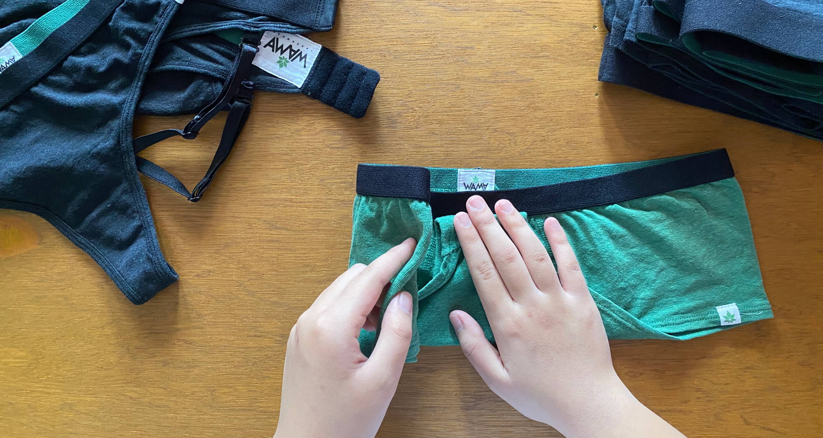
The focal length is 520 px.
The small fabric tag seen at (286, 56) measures 0.05 metres across.
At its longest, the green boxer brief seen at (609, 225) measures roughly 0.30 metres.
